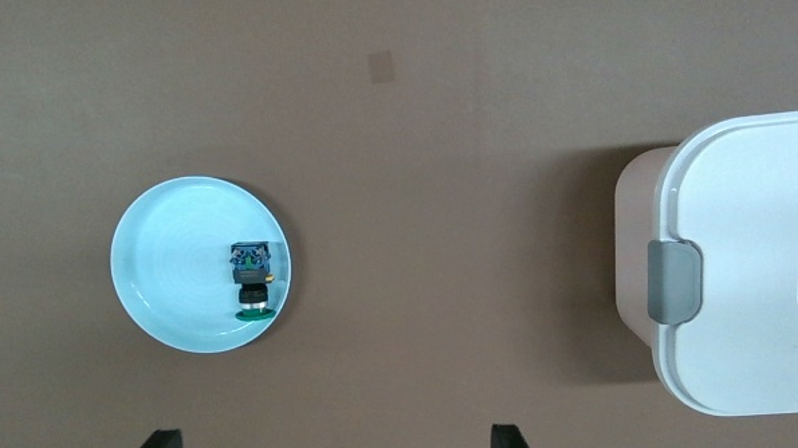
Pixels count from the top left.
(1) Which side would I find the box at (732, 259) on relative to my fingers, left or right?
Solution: right
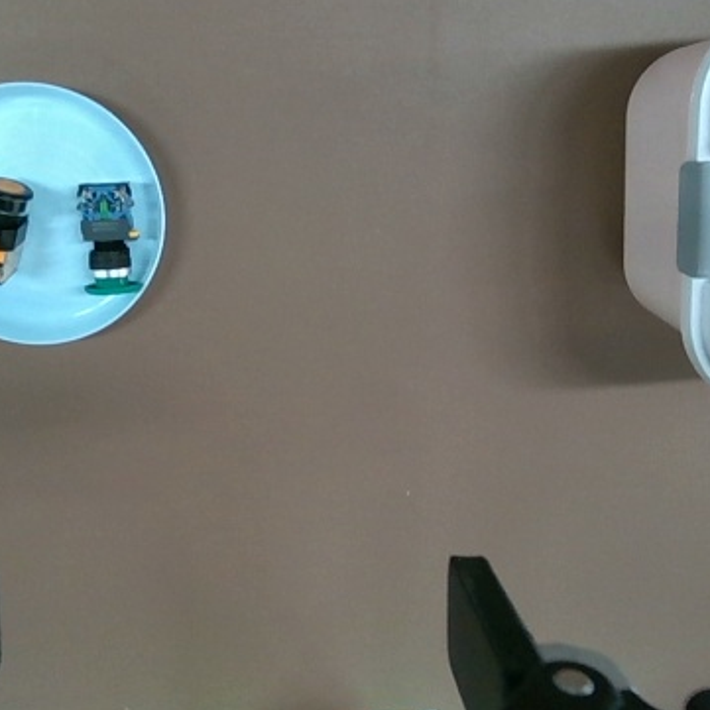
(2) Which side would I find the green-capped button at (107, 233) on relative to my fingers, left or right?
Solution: left
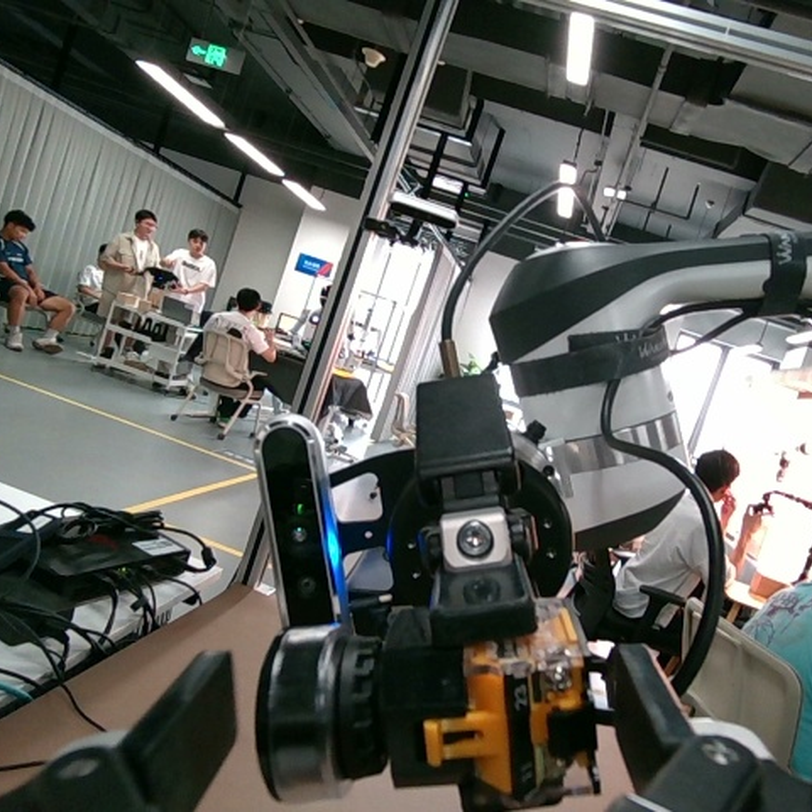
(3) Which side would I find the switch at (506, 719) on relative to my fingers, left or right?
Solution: right
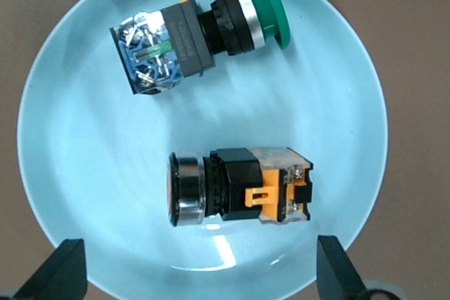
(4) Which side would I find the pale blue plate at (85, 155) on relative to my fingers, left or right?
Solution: left
